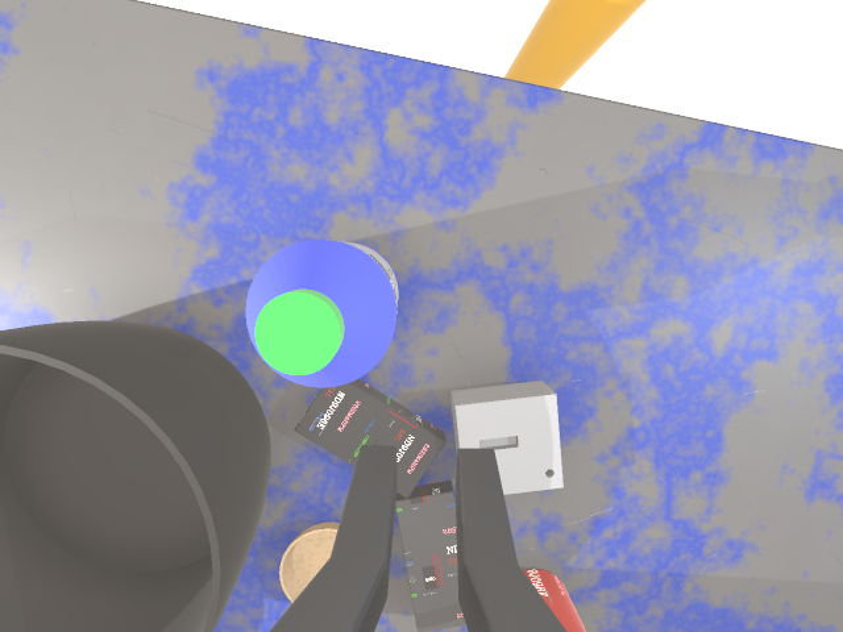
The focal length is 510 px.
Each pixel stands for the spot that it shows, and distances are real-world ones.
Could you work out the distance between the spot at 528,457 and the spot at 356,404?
0.119 meters.
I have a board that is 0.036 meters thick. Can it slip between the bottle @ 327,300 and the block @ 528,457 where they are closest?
Yes.
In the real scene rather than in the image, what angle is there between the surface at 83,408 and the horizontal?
0°.
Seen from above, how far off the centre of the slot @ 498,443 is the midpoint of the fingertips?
0.093 meters.
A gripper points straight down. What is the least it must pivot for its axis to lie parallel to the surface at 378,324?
31°.
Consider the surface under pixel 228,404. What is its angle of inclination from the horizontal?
86°.
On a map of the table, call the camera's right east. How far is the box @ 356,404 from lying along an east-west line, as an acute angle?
33°.
